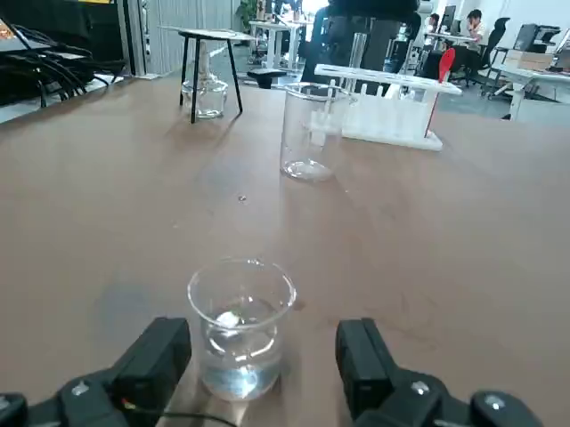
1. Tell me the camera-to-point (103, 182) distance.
Approximately 357mm.
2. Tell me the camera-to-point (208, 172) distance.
Approximately 403mm.
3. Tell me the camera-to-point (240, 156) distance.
Approximately 453mm.
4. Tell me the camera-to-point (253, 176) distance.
Approximately 406mm.
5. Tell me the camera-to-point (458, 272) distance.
Approximately 285mm.
